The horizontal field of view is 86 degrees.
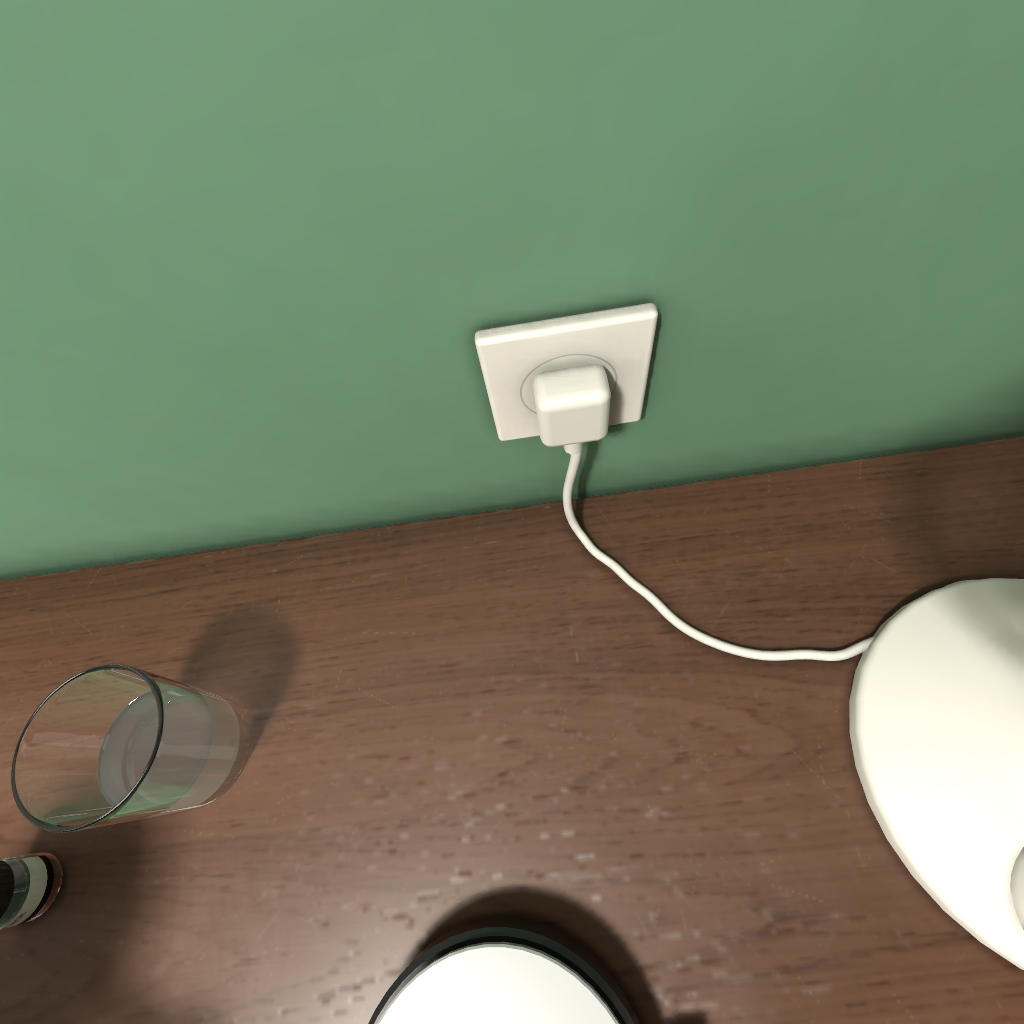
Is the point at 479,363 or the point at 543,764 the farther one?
the point at 543,764

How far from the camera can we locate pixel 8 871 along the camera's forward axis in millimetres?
309

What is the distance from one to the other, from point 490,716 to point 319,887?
0.137 m

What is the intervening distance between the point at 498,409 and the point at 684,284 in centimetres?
10.8

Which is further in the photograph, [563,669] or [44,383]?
[563,669]

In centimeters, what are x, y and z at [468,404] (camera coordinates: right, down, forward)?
(-2.4, -6.0, 30.1)

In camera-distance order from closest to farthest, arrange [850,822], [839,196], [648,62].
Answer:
[648,62], [839,196], [850,822]

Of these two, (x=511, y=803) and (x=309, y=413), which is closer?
(x=309, y=413)

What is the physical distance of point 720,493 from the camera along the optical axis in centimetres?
39.7

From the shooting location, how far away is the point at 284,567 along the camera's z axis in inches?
16.23

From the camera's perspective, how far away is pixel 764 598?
14.21 inches

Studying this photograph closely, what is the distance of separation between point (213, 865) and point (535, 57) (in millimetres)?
432

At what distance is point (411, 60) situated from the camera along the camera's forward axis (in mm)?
157

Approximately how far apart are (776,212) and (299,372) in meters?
0.220

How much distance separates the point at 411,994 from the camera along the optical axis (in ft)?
0.864

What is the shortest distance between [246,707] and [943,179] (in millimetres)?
462

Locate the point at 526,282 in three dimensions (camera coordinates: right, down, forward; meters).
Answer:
(0.006, -0.098, 0.231)

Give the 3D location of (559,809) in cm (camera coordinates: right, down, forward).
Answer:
(2.8, 17.7, 32.2)

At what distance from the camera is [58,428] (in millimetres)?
285

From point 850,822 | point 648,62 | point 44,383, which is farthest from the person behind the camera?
point 850,822

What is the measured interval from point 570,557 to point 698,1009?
25.4cm

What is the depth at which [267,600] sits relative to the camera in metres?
0.402

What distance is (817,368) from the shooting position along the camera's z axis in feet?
0.995
